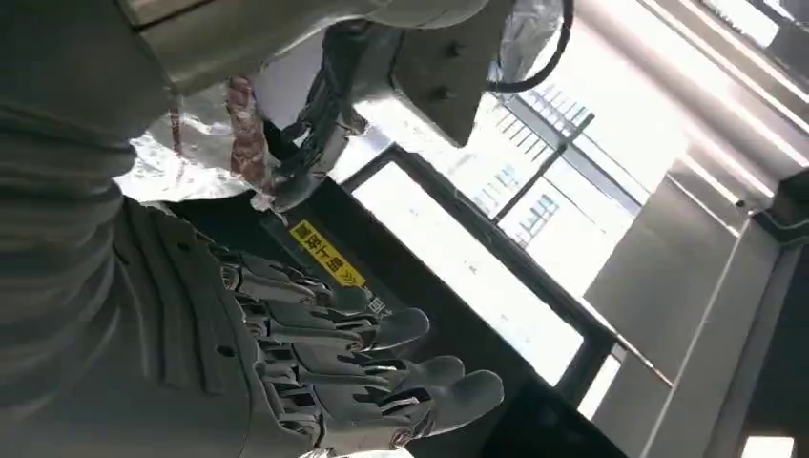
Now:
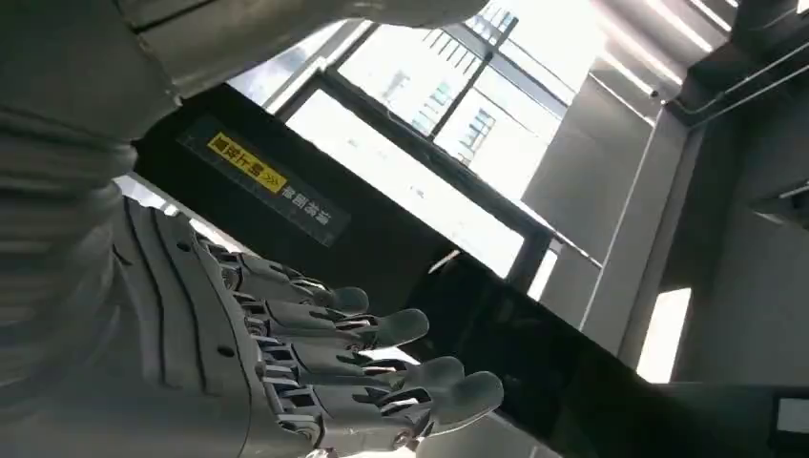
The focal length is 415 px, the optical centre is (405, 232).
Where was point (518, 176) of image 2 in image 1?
[583, 272]
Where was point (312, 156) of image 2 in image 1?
[395, 256]
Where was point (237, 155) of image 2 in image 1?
[317, 245]
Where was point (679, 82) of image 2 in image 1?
[770, 194]
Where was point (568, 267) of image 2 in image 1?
[631, 381]
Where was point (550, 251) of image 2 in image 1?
[612, 357]
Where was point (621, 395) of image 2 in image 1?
out of view
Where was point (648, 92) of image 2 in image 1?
[733, 200]
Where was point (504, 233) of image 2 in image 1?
[560, 327]
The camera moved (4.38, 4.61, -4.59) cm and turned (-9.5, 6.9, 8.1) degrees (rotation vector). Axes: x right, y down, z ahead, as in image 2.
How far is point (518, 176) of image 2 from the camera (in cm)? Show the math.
Match in image 1: (583, 272)
Lens distortion: small
Corrected for the turn = (583, 272) rotated by (9.5, -6.9, -8.1) degrees = (526, 182)
Shift in x = 526 - 518 = 8 px, too small to triangulate
Depth ≈ 296.7 cm
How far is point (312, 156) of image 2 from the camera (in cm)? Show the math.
Match in image 1: (395, 256)
Lens distortion: small
Corrected for the turn = (395, 256) rotated by (9.5, -6.9, -8.1) degrees = (343, 192)
Shift in y = 192 - 156 = 36 px
Pixels from centre = 192 - 232 = -40 px
Depth = (focal length * move down - pixels from centre * move ahead) / shift = (415 * 4.61 - (-40) * (-4.59)) / 36 = (1913.15 - 183.6) / 36 = 1729.55 / 36 = 48.0 cm
